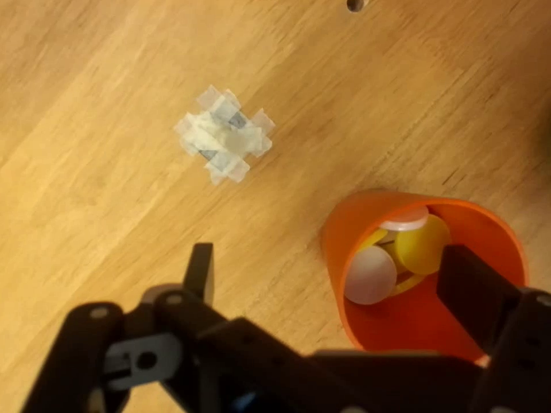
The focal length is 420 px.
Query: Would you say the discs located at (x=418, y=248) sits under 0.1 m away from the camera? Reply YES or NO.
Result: NO
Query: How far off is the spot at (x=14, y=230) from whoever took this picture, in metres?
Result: 0.237 m
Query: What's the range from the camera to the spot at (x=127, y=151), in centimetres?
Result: 23.3 cm
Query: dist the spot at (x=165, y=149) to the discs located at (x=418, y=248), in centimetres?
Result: 14.4 cm
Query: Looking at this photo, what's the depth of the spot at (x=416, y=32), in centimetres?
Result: 23.2 cm
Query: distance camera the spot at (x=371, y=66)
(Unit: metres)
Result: 0.234 m
